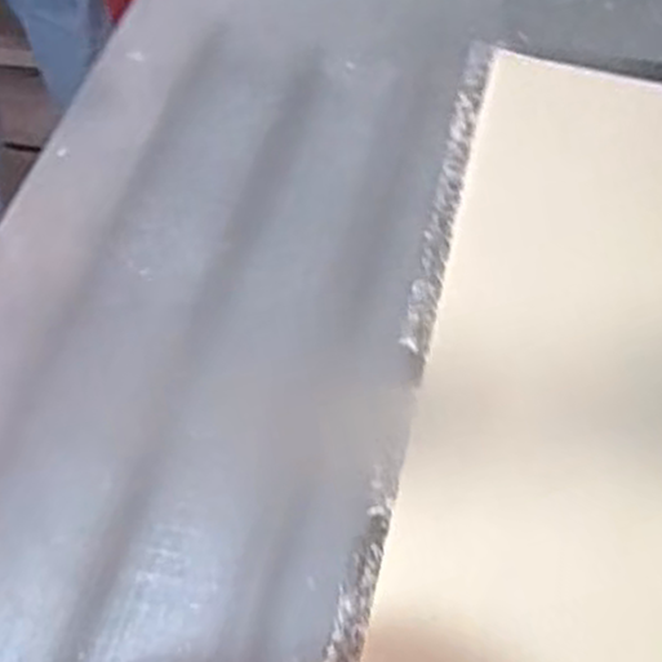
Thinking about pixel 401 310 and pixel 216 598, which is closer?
pixel 216 598

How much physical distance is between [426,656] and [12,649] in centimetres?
24.5

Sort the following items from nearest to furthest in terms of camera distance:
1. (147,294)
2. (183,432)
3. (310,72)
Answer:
(183,432)
(147,294)
(310,72)

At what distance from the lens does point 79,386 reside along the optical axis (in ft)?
2.280

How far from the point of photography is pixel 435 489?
60.5cm

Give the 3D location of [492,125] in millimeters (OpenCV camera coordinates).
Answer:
(130, -165, 768)

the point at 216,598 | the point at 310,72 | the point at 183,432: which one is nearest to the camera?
the point at 216,598

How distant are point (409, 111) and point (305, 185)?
0.398 feet

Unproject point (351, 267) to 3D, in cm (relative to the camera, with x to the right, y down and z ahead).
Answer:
(1.7, -4.8, 73.6)

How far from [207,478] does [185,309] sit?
0.475 feet

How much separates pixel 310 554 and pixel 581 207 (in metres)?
0.327

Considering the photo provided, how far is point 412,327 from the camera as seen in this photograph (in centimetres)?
69.3

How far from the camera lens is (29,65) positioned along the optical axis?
2.037 m

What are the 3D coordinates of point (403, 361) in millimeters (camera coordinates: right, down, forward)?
(51, 22, 676)

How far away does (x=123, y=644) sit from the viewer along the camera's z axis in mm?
587

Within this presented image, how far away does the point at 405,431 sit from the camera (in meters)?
0.633

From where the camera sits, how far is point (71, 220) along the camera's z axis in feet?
2.590

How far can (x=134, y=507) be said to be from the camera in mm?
638

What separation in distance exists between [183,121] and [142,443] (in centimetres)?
30.9

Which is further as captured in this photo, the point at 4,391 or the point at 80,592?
the point at 4,391

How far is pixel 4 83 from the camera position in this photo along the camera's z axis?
2.043 m

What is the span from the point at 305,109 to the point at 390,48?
0.118m

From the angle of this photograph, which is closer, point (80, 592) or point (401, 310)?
point (80, 592)
